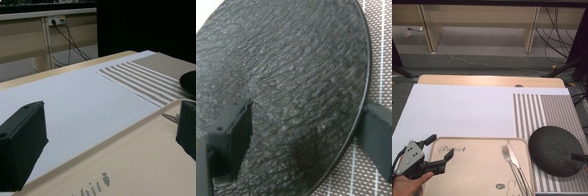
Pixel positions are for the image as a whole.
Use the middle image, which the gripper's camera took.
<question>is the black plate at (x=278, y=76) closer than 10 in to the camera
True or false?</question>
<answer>true</answer>
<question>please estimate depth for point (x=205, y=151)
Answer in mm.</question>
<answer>62 mm</answer>
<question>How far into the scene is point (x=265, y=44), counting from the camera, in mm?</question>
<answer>157 mm</answer>
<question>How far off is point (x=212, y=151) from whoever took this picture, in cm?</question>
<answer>6.7 cm</answer>
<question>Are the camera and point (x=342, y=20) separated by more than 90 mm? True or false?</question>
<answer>true</answer>
